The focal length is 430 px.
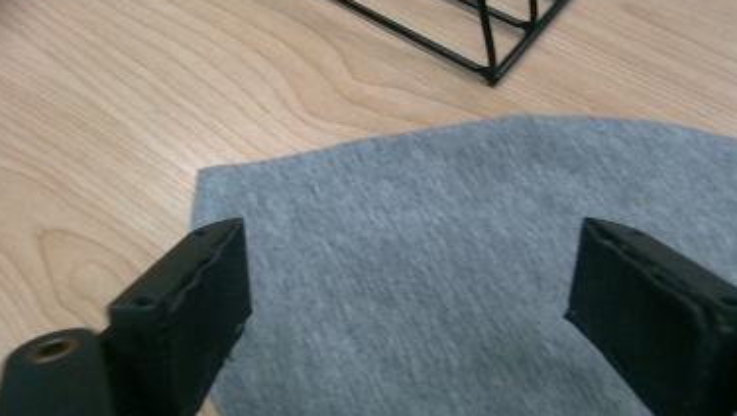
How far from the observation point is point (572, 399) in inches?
4.49

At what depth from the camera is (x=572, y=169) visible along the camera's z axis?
0.147m

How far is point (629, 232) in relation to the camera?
84 millimetres

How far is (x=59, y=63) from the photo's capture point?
0.185m

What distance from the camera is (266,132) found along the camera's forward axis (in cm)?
16.4

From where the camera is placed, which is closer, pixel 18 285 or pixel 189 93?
pixel 18 285

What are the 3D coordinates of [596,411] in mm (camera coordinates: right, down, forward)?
(61, 55, 113)

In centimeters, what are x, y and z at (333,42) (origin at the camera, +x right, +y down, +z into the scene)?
(-1.5, -7.2, 18.6)

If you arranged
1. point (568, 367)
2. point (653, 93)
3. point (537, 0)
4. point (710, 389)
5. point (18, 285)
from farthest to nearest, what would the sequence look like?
point (537, 0), point (653, 93), point (18, 285), point (568, 367), point (710, 389)

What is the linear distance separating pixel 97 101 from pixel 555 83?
186 mm

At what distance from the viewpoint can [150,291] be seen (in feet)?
0.215

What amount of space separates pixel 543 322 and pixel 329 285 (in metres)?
0.064

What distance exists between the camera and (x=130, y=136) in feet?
0.543

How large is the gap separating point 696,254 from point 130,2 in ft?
0.829

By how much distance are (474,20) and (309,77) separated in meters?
0.078

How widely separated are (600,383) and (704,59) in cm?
14.6

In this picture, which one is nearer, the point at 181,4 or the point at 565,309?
the point at 565,309

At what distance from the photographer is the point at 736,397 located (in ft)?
0.201

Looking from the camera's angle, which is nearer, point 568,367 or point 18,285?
point 568,367

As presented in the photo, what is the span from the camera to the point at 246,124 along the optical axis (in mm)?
166

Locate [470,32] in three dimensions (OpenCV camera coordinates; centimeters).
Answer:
(4.5, -7.7, 18.6)

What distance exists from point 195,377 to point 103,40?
18.2 cm

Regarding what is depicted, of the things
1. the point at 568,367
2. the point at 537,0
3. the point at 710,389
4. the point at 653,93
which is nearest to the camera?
the point at 710,389
